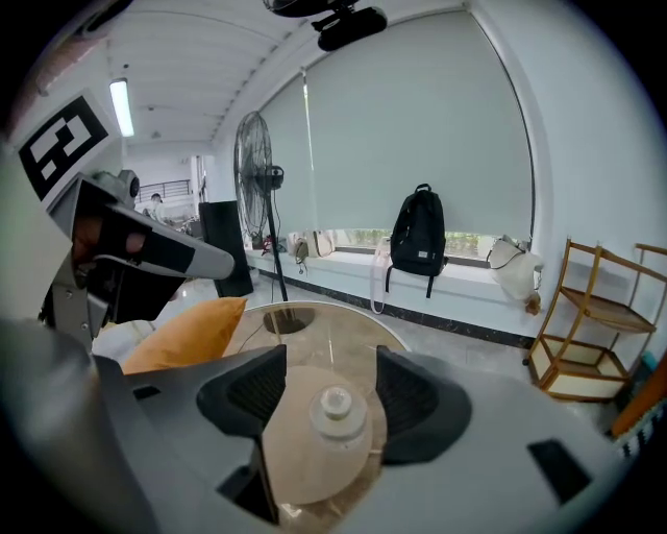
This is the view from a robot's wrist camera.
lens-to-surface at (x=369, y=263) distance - 43 in
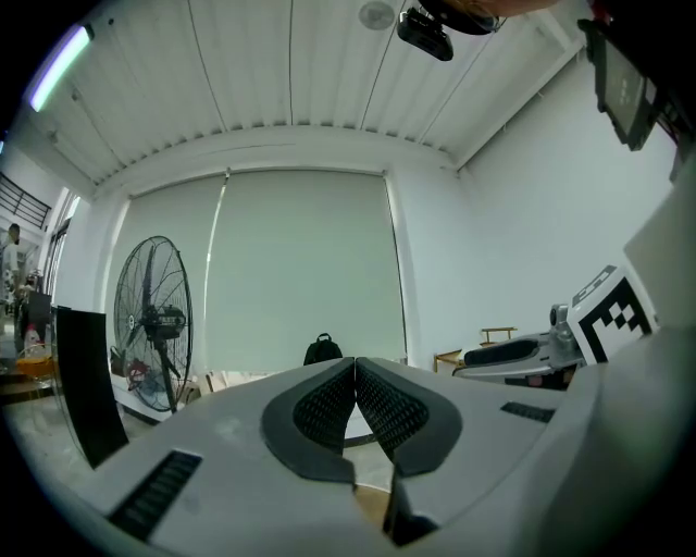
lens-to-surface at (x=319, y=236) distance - 52 in
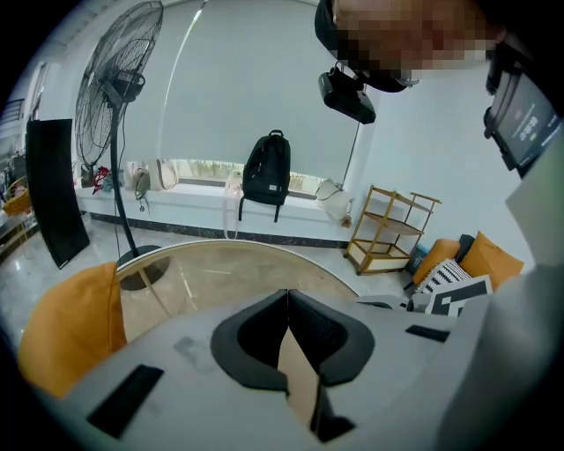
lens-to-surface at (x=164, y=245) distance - 31 in
